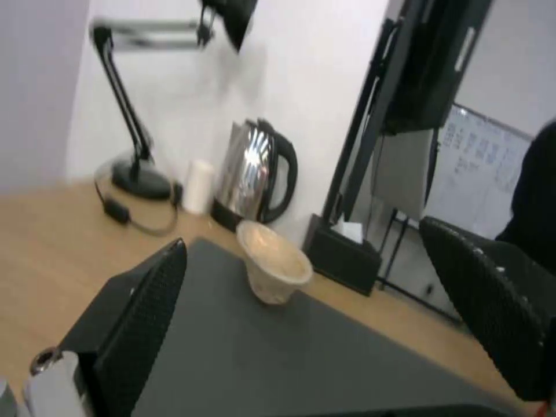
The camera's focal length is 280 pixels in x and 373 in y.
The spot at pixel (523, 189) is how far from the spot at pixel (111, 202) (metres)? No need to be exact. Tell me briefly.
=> Looks like 1.44 m.
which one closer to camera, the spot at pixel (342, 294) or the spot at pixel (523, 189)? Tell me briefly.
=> The spot at pixel (342, 294) sits closer.
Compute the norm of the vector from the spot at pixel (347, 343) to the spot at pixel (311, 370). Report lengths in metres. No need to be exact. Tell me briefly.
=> Just about 0.13 m.
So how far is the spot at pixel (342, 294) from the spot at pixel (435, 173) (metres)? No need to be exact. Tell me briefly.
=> roughly 2.35 m
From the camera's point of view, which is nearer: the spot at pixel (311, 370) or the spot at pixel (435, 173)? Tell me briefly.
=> It looks like the spot at pixel (311, 370) is nearer.
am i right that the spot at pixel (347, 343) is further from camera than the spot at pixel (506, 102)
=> No
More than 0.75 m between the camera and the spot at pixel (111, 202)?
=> No
